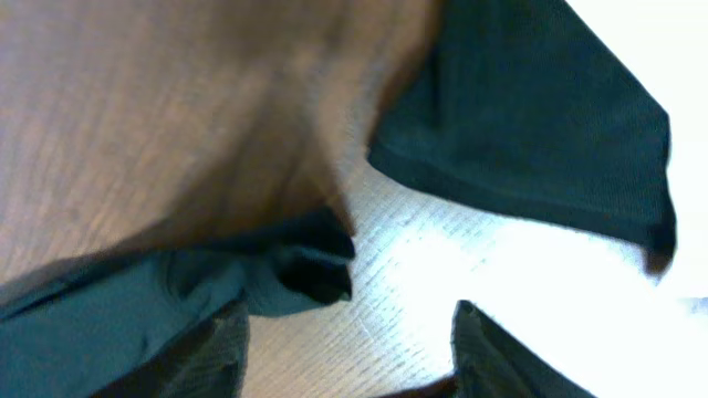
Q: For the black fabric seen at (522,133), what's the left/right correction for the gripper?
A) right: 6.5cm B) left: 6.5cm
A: A) right: 6.5cm
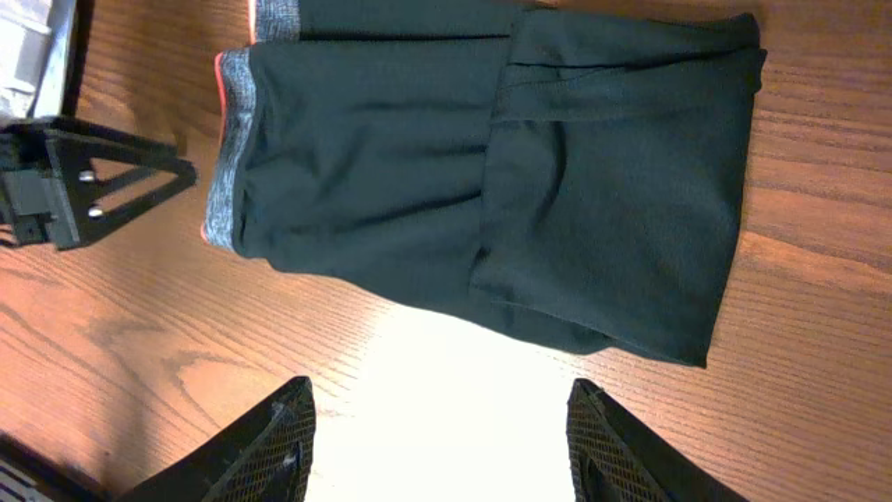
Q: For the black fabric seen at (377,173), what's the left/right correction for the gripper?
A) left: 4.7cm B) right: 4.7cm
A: A) left: 4.7cm
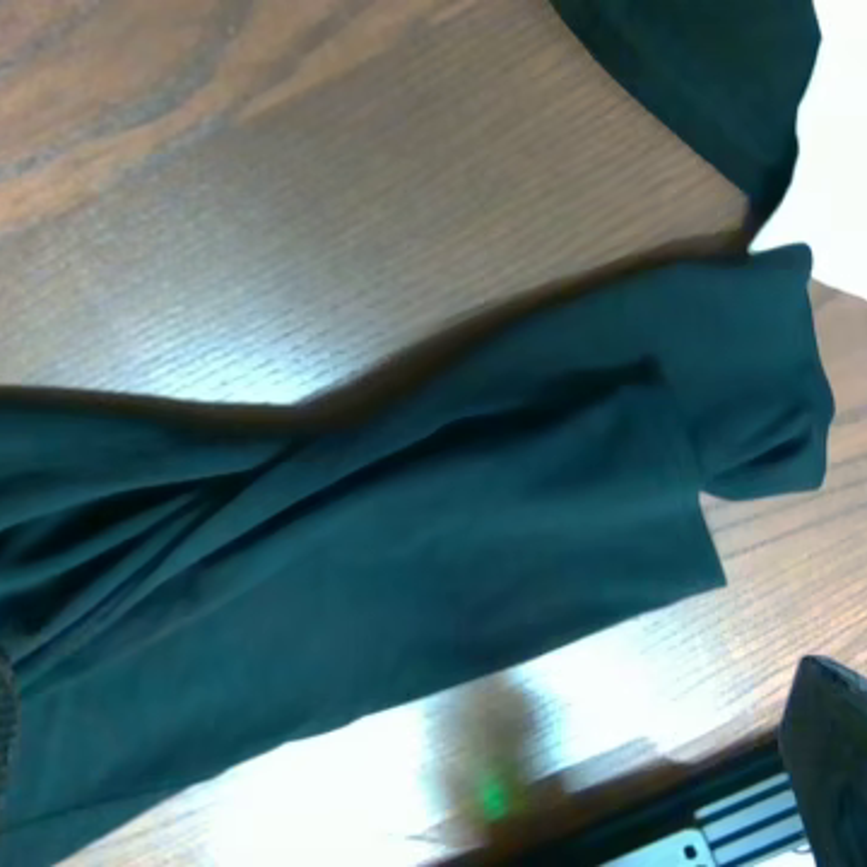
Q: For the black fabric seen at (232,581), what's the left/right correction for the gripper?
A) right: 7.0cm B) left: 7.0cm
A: B) left: 7.0cm
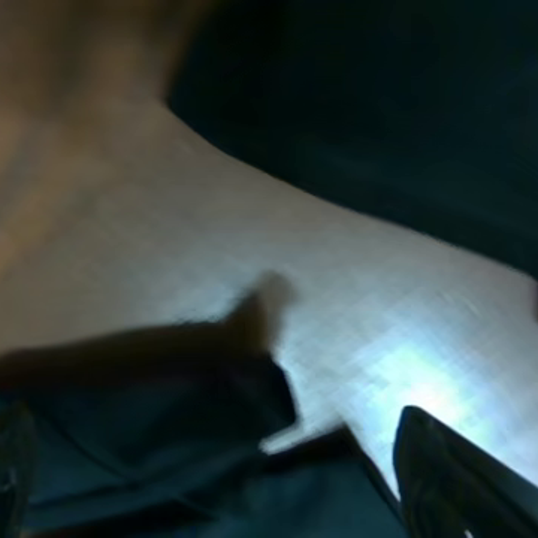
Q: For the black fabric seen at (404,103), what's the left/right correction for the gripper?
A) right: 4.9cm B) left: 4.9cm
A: A) right: 4.9cm
